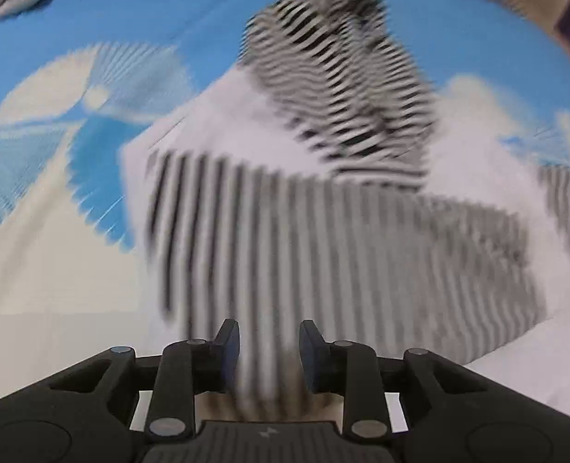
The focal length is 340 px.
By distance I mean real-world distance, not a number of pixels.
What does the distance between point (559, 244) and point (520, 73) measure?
47.1 cm

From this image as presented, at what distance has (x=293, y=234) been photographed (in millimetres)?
312

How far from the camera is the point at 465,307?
310 millimetres

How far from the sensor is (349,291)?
0.972 ft

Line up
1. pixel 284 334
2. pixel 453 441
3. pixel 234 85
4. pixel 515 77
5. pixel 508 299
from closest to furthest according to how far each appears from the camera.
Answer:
1. pixel 453 441
2. pixel 284 334
3. pixel 508 299
4. pixel 234 85
5. pixel 515 77

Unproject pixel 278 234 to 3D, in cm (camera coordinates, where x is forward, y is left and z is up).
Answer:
(31.0, 0.6, -0.2)

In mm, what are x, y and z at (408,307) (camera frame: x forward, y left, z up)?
(299, -116, -70)

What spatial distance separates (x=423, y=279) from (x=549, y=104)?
64.5cm

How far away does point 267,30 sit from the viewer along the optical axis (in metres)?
0.451

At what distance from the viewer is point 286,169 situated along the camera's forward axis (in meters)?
0.343

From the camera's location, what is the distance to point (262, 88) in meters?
0.393

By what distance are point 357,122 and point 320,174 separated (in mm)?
99

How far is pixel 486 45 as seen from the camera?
2.031 feet

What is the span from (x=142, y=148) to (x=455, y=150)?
1.270ft

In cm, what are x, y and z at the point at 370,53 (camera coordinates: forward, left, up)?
(44.6, -12.8, 26.5)

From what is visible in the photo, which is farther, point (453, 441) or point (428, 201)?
point (428, 201)

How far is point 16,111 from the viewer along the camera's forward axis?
0.321 meters

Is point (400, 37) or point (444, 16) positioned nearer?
point (400, 37)

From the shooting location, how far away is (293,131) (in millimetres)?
367

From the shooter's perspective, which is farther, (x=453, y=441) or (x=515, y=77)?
(x=515, y=77)

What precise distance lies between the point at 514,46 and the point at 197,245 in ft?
3.131

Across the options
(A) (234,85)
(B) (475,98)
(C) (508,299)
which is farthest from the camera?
(B) (475,98)

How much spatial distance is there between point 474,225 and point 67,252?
43.3 centimetres
